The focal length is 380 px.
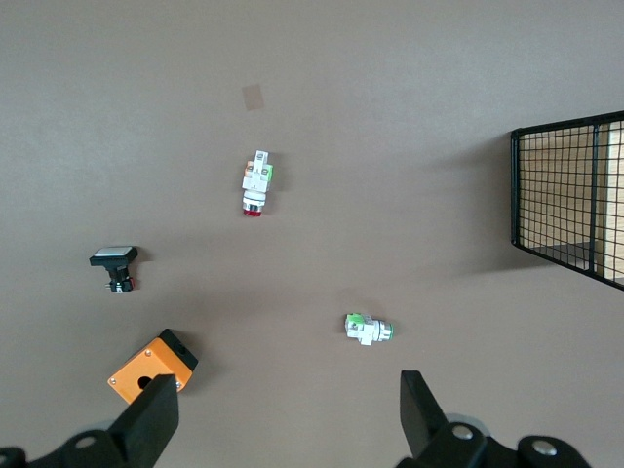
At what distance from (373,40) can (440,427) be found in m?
0.473

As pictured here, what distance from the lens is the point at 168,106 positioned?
1.593ft

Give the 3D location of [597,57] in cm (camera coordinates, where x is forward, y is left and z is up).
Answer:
(47.8, -35.9, 23.1)

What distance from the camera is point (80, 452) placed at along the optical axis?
0.099 metres

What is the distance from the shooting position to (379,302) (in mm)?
543

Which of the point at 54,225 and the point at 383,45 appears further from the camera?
the point at 54,225

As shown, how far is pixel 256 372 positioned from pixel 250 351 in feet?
0.119

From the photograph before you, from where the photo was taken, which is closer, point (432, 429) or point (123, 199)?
point (432, 429)

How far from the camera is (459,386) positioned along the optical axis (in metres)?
0.571

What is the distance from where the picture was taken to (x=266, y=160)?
0.488m

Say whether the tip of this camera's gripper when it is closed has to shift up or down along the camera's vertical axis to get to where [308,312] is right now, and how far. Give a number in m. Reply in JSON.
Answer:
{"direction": "down", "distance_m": 0.045}

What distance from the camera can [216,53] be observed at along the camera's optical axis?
0.473 m

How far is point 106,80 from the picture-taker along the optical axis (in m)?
0.478

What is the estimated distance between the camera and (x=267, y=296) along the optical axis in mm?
540

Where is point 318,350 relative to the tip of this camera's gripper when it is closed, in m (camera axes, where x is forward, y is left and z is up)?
(0.393, -0.015, -0.103)

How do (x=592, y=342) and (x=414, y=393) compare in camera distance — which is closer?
(x=414, y=393)

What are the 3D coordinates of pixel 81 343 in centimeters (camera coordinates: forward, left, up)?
(55.2, 34.5, -15.5)

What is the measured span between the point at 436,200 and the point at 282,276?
237mm

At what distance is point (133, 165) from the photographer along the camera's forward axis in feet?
1.641

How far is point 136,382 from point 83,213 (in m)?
0.240

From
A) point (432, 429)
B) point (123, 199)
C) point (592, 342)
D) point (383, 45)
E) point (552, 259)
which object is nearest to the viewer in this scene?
point (432, 429)

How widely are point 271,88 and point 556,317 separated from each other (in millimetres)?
517

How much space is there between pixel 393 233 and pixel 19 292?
53.8 centimetres

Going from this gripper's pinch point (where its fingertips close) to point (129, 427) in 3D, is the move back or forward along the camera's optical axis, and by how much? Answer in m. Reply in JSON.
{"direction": "back", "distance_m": 0.050}

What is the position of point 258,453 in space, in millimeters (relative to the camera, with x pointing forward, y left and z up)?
(594, 89, -341)

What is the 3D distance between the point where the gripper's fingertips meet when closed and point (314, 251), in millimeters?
365

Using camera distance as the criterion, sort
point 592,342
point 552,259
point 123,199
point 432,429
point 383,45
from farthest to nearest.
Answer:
1. point 592,342
2. point 123,199
3. point 383,45
4. point 552,259
5. point 432,429
